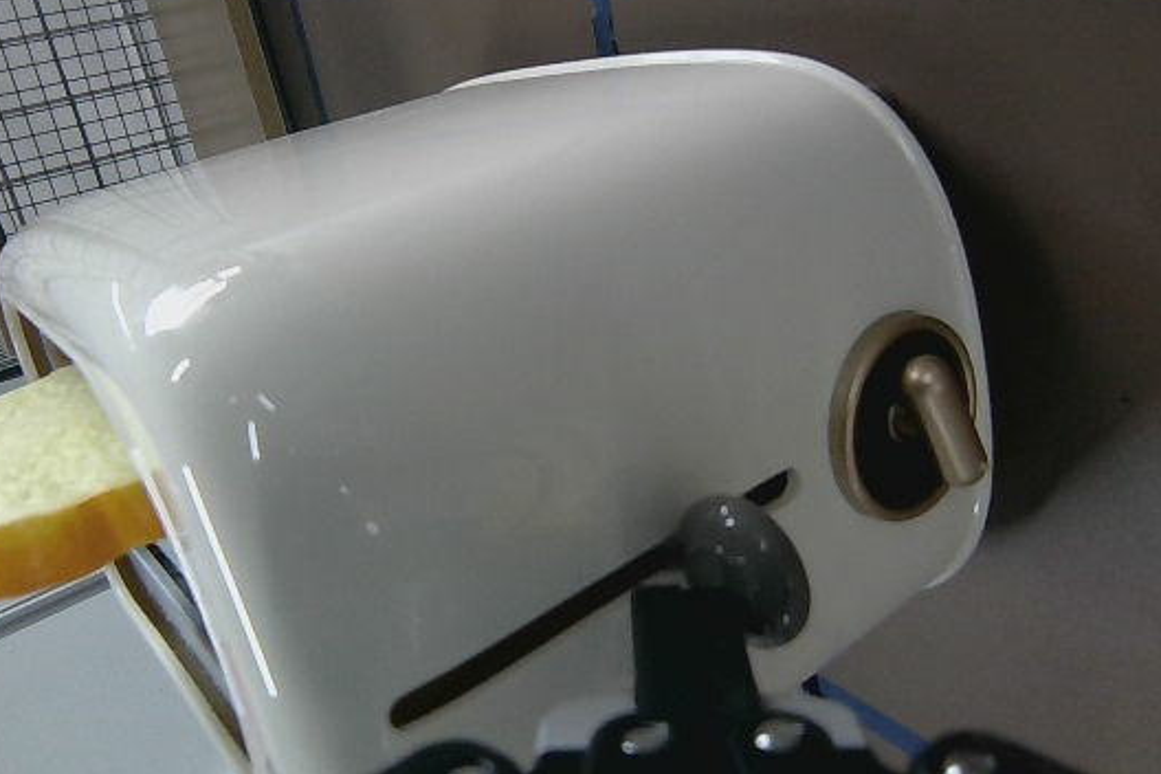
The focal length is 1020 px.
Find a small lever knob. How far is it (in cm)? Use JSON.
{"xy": [933, 388], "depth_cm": 18.5}
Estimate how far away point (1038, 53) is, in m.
0.195
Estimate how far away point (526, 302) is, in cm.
16.1
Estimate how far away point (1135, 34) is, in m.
0.180
